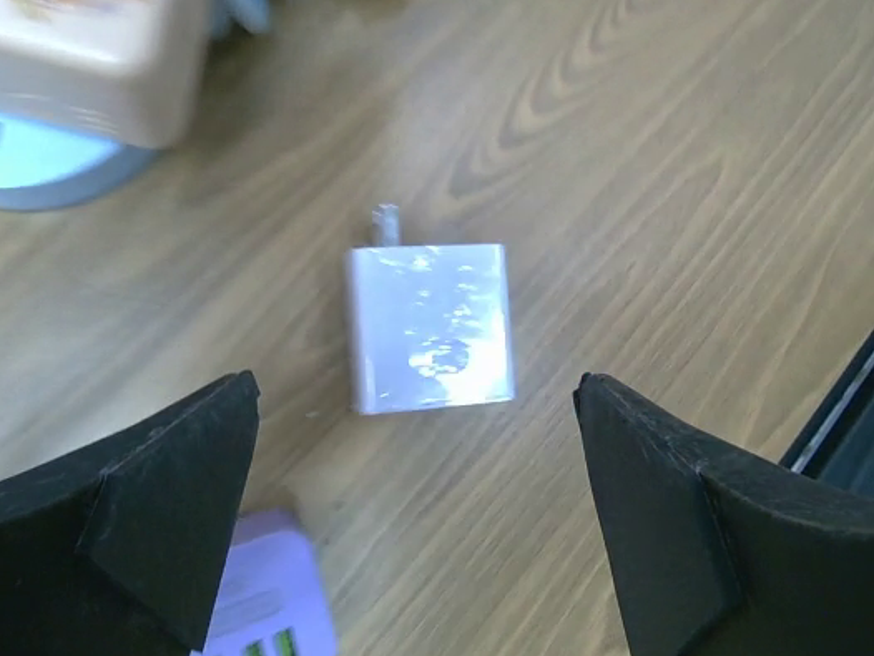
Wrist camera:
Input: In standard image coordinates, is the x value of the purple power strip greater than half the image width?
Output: No.
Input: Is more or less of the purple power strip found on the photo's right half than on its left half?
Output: Less.
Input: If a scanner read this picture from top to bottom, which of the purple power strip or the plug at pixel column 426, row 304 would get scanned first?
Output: The plug.
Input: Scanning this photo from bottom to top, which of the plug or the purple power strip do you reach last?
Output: The plug.
